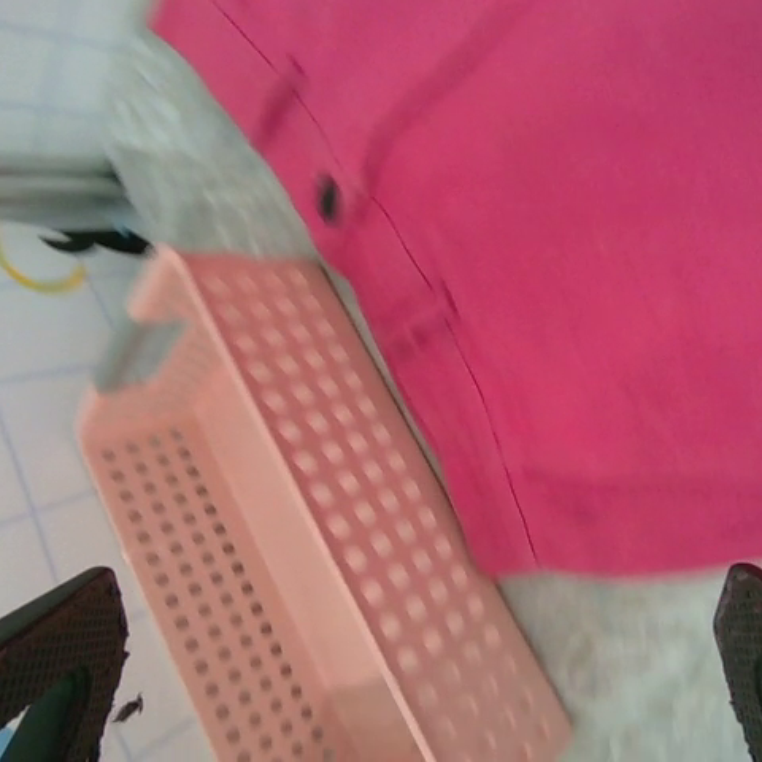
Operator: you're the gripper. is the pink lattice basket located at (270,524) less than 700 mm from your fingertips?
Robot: yes
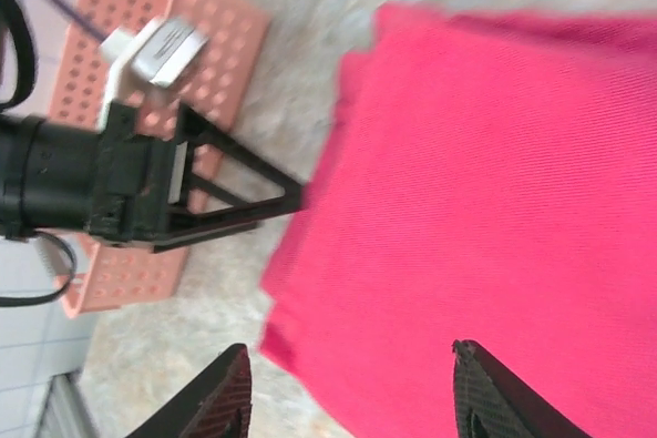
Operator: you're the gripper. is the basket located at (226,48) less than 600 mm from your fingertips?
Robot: yes
